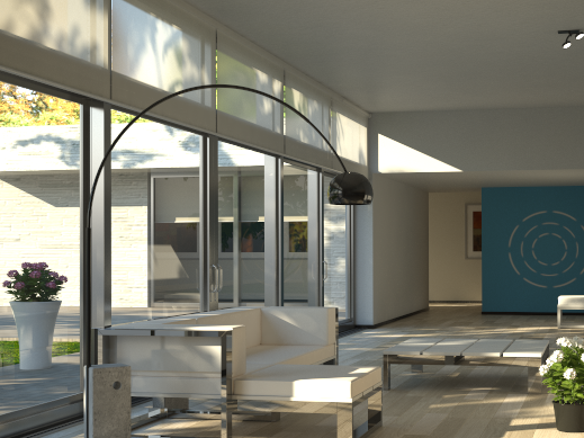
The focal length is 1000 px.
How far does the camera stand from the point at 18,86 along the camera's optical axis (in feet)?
19.9

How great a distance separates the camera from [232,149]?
30.1ft

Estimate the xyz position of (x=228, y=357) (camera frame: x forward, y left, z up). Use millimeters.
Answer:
(5562, 345, -767)

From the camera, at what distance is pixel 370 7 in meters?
8.08

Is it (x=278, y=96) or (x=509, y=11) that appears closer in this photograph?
(x=509, y=11)

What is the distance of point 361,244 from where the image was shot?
555 inches

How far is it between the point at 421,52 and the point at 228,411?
17.5 feet

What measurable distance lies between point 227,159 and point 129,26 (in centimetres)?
217

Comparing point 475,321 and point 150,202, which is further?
point 475,321

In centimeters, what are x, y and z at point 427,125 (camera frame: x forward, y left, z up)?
(1387, -189, 131)

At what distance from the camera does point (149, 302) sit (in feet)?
24.6

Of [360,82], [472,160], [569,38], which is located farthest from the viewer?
[472,160]

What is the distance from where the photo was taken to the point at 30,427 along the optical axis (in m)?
6.06

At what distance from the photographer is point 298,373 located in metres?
5.81

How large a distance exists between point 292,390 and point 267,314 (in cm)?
216

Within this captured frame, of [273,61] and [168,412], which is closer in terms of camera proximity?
[168,412]

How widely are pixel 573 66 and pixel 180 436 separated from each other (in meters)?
6.52

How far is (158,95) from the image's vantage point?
24.7 feet

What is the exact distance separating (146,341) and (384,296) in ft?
30.4

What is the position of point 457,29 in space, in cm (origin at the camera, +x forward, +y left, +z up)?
(882, -147, 168)

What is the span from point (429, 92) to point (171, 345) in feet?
24.1

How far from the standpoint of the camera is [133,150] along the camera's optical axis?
23.9 ft

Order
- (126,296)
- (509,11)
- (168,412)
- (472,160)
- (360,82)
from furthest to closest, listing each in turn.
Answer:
(472,160) > (360,82) > (509,11) > (126,296) > (168,412)
